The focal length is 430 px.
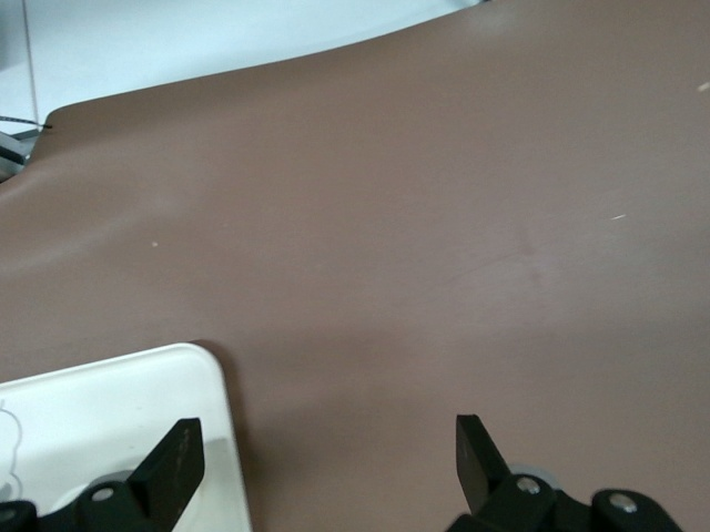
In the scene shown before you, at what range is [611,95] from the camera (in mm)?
350

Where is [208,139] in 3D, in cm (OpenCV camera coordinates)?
(-13.2, -11.4, 37.8)

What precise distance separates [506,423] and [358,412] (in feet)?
0.38

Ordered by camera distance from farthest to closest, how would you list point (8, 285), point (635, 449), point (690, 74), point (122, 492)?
point (8, 285)
point (690, 74)
point (635, 449)
point (122, 492)

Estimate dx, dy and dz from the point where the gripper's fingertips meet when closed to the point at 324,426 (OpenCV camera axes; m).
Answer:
(-0.016, 0.067, 0.178)

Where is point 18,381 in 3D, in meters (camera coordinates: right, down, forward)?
(-0.288, 0.097, 0.360)

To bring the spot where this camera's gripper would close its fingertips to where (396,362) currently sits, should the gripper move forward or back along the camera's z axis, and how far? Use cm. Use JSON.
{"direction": "forward", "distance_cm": 17.8}

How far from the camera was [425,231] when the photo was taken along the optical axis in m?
0.35

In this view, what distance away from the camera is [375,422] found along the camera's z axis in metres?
0.34

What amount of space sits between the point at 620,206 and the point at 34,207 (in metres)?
0.51

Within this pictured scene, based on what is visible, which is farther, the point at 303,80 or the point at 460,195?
the point at 303,80

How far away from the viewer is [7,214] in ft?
1.27

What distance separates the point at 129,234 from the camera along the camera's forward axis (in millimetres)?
375

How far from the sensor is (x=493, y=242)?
0.35 meters

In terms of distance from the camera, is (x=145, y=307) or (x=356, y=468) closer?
(x=356, y=468)

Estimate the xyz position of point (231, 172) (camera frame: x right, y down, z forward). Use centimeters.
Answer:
(-11.0, -8.3, 37.3)

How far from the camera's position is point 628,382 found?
1.065 feet

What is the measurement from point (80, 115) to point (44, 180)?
0.07m

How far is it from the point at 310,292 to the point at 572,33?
1.019 feet

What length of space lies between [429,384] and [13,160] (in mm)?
419

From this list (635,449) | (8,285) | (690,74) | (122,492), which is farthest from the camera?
(8,285)

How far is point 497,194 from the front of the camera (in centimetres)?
35.0

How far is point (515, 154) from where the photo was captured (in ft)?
1.16

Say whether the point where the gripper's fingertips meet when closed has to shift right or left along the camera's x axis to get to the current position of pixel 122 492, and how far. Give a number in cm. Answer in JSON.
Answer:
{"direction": "left", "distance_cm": 4.7}

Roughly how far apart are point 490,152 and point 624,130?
0.11 metres

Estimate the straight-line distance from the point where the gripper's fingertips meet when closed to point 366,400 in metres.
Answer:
0.18
